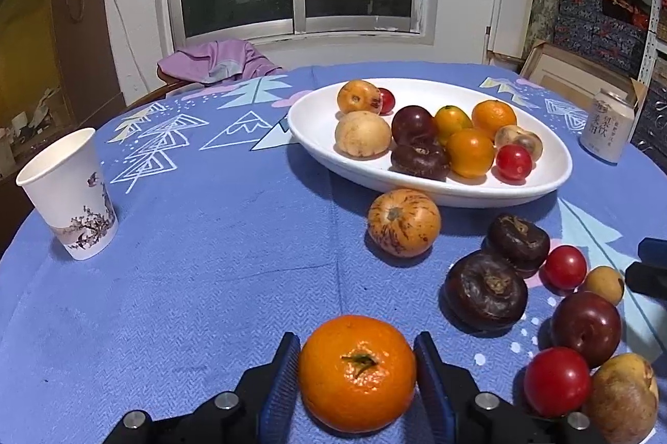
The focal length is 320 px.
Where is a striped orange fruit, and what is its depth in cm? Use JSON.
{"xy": [403, 223], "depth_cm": 16.2}
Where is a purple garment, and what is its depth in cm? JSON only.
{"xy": [216, 59], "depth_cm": 79.8}
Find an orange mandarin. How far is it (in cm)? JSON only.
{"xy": [358, 373], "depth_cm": 9.7}
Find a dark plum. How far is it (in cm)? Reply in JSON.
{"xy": [586, 328], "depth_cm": 11.6}
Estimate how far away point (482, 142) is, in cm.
20.7
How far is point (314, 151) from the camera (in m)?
0.20
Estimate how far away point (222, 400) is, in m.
0.07
